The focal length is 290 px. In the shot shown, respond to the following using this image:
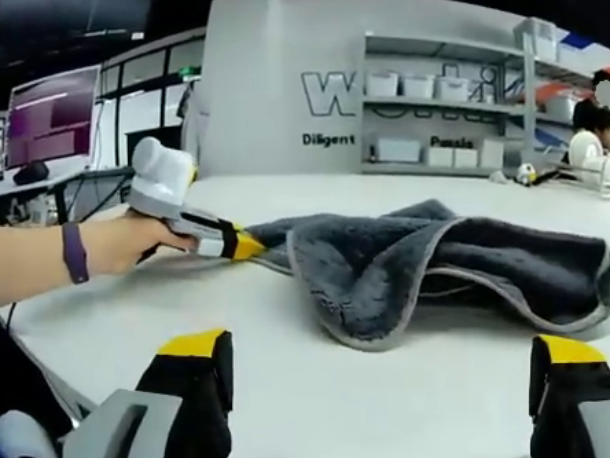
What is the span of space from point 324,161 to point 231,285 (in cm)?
270.0

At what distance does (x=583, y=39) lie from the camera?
1799mm

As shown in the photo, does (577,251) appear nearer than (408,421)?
No

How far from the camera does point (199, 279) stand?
0.322 metres

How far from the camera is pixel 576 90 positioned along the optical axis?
2000 mm

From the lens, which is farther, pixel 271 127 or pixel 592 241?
pixel 271 127

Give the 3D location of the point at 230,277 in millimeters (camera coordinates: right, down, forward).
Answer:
(-89, 56, 329)

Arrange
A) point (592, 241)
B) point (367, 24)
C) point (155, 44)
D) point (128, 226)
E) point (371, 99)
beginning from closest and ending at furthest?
point (592, 241)
point (128, 226)
point (371, 99)
point (367, 24)
point (155, 44)

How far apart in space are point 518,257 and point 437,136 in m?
2.828

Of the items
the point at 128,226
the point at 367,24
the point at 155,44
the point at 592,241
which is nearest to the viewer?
the point at 592,241

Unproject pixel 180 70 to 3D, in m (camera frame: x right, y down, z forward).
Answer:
(-1.861, -2.071, 3.351)

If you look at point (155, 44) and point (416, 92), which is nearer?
point (416, 92)

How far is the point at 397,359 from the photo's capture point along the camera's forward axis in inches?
7.17

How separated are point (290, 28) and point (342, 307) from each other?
3195 mm

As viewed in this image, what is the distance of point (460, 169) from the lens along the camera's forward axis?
7.412 ft

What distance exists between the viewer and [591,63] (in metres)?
1.870

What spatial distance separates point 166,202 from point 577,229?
26.59 inches

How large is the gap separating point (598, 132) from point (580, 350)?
247.2 centimetres

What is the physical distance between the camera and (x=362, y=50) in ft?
6.370

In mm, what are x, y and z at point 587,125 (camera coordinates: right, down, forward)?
(2121, -782, 1330)

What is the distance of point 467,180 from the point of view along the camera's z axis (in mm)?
1034

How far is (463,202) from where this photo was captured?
65.0 cm

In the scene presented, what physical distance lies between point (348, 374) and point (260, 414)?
0.065 m
